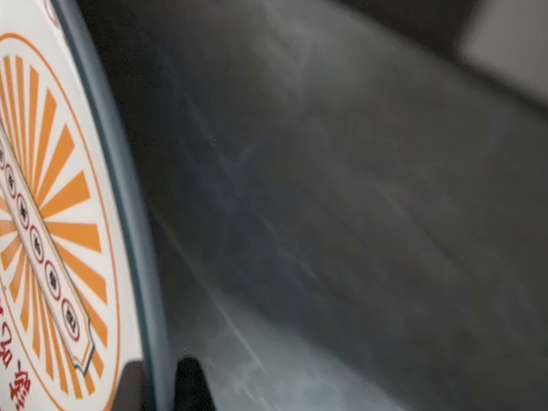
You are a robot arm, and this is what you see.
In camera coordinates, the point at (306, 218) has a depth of 0.098 m.
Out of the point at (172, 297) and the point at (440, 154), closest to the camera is the point at (440, 154).
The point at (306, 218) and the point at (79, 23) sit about 0.053 m from each other.
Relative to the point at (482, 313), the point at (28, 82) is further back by 0.051 m.
